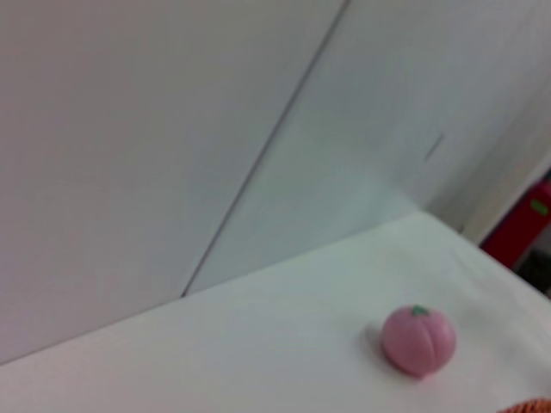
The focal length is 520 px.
**How far into the scene is the point at (43,88), counting from the camera in mm?**
roughly 244 mm

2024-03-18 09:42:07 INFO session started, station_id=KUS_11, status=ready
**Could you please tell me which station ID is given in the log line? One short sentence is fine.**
The station ID in the log line is KUS_11.

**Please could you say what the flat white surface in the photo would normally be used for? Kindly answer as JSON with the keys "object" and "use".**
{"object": "flat white surface", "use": "placing things on"}

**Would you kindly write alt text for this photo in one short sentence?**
A pink peach-shaped object with a green top sits on a white surface beside pale upright panels.

**For the point at (65,77) and the point at (160,77), which is farther from the camera?**
the point at (160,77)

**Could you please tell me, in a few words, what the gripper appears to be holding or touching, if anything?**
Nothing that can be seen

**Distance from camera: which is greater, the point at (65,93) or the peach @ (419,342)?**
the peach @ (419,342)

